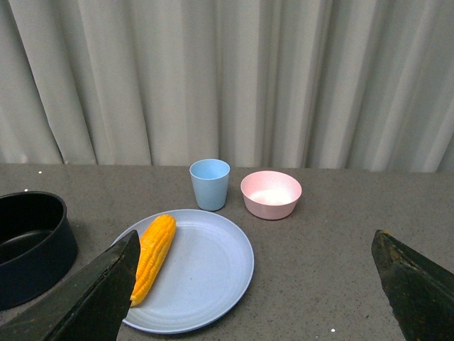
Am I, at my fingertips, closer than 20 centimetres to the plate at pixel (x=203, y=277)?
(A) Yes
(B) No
B
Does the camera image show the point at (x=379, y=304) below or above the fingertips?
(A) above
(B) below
B
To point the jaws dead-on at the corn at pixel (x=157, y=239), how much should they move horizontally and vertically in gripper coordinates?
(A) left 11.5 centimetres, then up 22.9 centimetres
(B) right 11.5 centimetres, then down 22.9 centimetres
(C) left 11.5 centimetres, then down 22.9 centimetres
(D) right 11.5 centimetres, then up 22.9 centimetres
C
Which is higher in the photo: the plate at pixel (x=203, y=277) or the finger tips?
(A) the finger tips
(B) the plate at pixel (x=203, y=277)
A
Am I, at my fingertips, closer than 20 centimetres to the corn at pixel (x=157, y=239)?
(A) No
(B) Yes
A
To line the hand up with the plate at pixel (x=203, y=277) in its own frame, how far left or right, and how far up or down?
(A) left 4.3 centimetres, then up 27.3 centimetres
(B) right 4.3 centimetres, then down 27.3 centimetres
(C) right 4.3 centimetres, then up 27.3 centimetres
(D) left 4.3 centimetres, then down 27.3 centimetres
D
